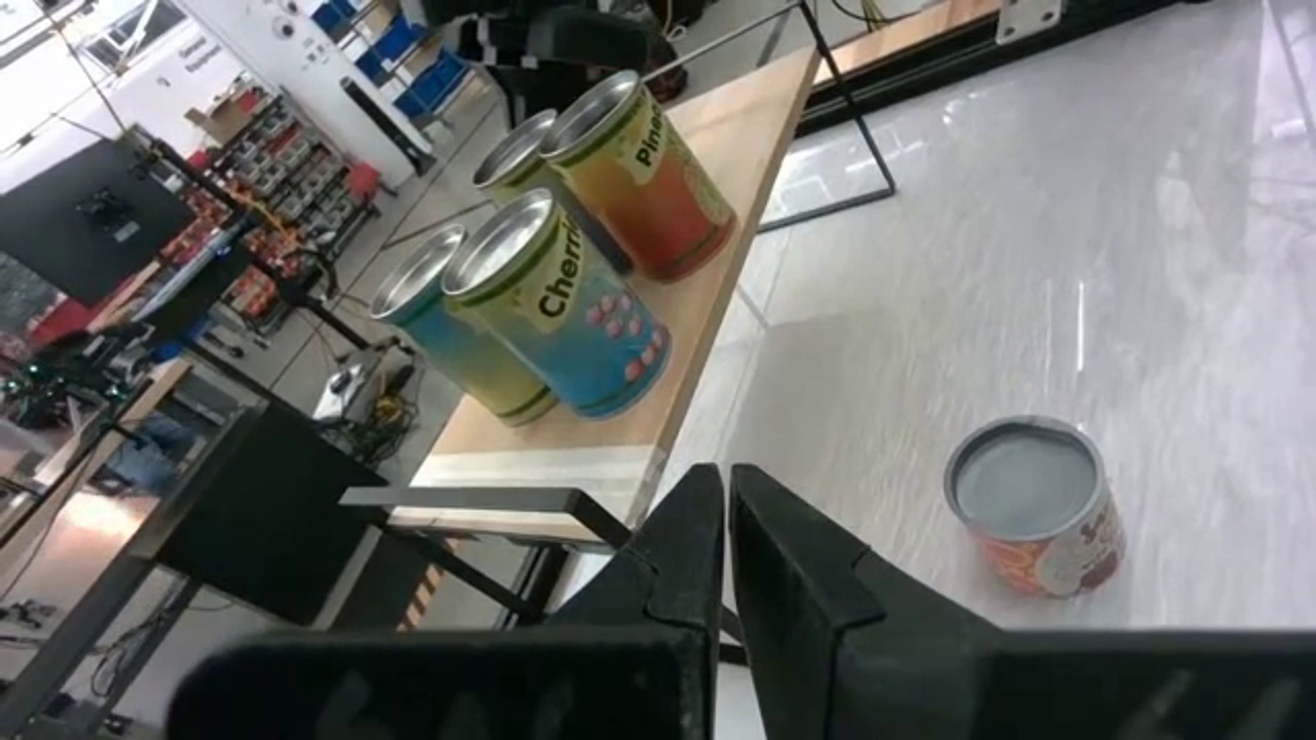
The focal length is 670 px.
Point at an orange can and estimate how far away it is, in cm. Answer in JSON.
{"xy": [619, 155], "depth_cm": 33.2}
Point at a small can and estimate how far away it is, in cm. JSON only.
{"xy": [1031, 500], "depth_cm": 28.1}
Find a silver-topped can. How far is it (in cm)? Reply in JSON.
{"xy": [463, 350], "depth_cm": 34.9}
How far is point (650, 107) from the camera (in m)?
0.34
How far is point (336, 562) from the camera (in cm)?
252.2
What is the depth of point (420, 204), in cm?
500.8
